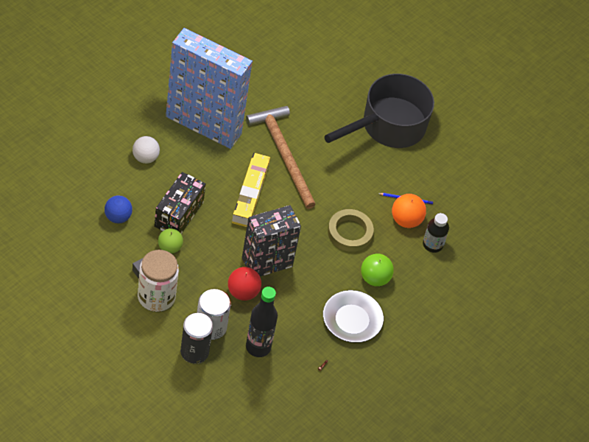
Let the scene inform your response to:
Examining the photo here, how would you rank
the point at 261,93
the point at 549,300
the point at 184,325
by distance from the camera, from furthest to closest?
the point at 261,93 → the point at 549,300 → the point at 184,325

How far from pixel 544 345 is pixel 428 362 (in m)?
0.291

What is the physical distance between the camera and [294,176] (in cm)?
427.7

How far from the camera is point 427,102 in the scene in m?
4.420

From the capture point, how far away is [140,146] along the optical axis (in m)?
4.226

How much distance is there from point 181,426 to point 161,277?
34.0 cm

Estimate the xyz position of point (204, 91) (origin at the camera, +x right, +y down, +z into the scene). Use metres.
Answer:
(-0.220, -0.315, 4.212)

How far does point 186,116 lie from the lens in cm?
432.0

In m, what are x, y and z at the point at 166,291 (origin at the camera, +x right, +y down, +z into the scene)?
(-0.293, 0.161, 3.963)

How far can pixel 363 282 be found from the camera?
13.601ft

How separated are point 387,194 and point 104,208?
27.83 inches

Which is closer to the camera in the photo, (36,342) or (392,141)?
(36,342)

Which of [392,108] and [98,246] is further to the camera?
[392,108]

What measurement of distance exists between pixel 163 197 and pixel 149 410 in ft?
1.778

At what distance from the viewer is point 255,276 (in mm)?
4039

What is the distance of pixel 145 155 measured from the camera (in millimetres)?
4227

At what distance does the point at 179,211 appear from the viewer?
410.4cm
